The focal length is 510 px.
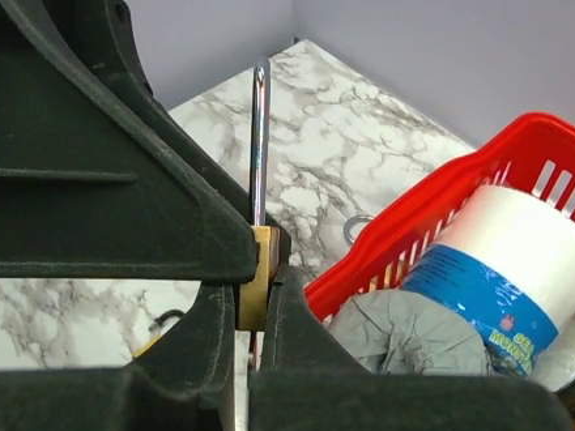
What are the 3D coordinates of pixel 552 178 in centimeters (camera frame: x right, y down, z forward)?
(23.3, -3.3, 45.2)

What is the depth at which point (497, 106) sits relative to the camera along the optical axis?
688 millimetres

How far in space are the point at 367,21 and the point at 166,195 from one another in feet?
2.430

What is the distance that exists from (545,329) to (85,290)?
0.489 metres

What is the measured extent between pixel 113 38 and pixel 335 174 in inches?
21.87

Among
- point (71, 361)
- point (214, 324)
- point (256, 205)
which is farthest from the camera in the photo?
point (71, 361)

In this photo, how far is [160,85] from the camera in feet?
2.632

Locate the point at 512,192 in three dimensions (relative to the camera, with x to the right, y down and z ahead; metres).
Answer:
(0.163, -0.017, 0.371)

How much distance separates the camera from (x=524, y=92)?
643mm

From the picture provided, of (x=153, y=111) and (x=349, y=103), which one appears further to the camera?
(x=349, y=103)

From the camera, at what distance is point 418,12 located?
27.66 inches

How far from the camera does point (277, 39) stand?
36.32 inches

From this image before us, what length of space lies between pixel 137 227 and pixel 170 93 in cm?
74.6

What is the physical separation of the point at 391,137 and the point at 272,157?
0.180 m

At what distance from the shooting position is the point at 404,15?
0.725 m

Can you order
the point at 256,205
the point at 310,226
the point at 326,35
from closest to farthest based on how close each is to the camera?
1. the point at 256,205
2. the point at 310,226
3. the point at 326,35

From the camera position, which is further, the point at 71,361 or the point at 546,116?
the point at 71,361

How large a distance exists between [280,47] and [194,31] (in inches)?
8.03

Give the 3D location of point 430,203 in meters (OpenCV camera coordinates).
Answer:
(0.107, -0.009, 0.387)

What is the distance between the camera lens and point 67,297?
0.600 meters

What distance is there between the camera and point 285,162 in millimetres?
731

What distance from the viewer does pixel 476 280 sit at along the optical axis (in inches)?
13.78
